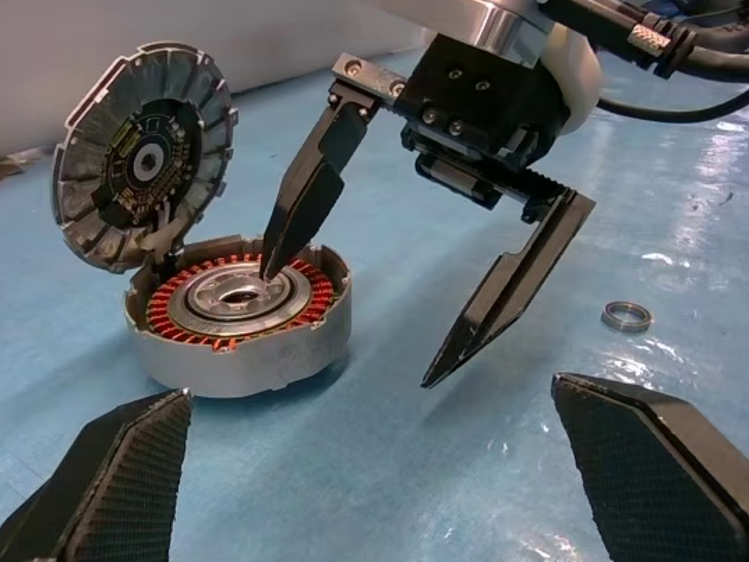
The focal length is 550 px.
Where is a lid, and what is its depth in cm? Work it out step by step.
Pixel: (141, 161)
Opposite edges: (73, 250), (214, 63)
Span in pixels = sqrt((214 - 73)^2 + (250 - 63)^2) = 234 px
Physical span: about 9.0 cm
Depth = focal length * physical span / span in pixels = 550 * 9.0 / 234 = 21.2 cm
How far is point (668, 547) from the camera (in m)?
0.071
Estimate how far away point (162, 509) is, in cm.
8.8
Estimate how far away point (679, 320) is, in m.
0.259
